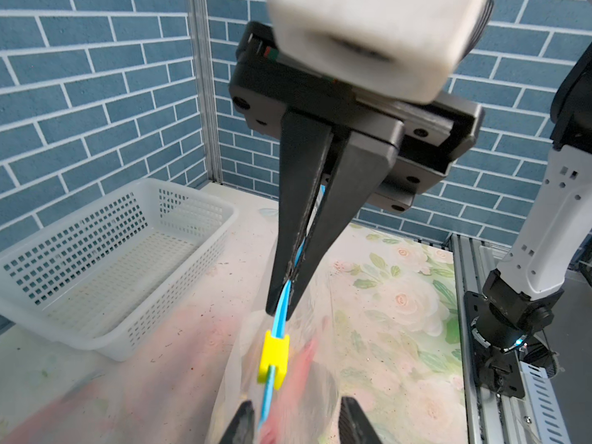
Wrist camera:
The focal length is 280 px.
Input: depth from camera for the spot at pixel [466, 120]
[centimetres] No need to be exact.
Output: 11
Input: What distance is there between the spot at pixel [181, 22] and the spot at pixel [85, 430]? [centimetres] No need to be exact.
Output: 76
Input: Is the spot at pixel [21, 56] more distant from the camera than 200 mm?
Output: yes
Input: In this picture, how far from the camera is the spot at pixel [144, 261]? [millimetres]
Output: 575
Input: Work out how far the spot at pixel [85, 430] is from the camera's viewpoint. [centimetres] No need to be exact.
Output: 34
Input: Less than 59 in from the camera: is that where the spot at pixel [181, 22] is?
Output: yes
